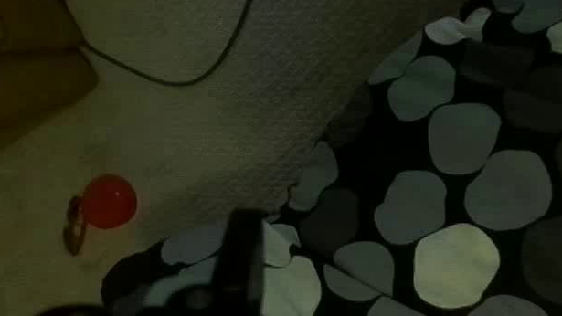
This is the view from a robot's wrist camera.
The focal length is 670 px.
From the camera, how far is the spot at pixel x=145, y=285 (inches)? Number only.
33.5
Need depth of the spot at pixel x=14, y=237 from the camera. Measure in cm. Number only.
156.4
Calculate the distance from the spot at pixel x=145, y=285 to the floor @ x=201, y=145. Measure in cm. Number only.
59.1
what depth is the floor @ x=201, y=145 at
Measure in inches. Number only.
55.5
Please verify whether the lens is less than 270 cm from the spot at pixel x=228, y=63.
Yes
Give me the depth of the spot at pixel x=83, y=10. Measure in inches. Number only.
55.4
